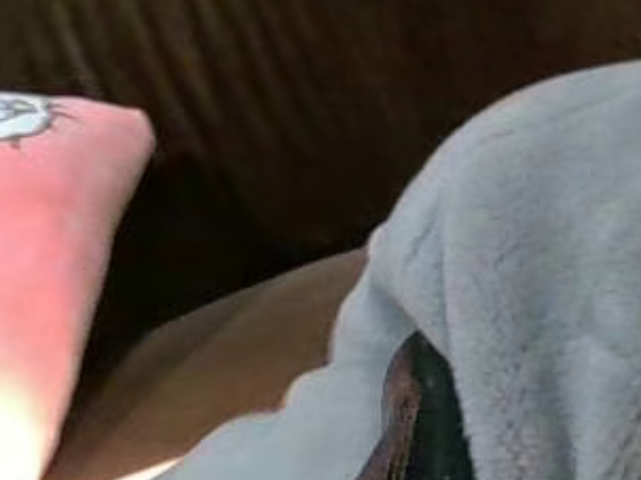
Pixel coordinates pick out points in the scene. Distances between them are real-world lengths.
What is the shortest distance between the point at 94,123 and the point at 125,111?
0.148 feet

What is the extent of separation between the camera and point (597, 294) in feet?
0.21

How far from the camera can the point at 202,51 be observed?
2.532 feet

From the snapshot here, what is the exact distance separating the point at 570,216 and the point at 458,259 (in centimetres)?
1.1

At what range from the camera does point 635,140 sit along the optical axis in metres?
0.07

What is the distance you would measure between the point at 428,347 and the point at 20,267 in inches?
21.27

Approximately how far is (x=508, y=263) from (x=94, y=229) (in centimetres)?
60.3

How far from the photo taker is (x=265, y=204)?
2.524 feet

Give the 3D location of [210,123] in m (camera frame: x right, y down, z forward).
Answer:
(-0.092, -0.099, 0.770)

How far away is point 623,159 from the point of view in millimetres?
72

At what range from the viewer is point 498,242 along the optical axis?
7.4cm

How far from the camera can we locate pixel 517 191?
3.00 inches

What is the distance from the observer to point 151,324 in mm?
811

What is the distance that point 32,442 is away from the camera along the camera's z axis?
515 mm

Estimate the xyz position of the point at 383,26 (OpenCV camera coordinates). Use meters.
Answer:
(0.051, -0.166, 0.683)

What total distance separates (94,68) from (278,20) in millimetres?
183

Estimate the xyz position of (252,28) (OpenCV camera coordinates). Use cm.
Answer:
(-5.4, -17.6, 74.9)

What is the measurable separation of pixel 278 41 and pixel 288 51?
0.01 meters
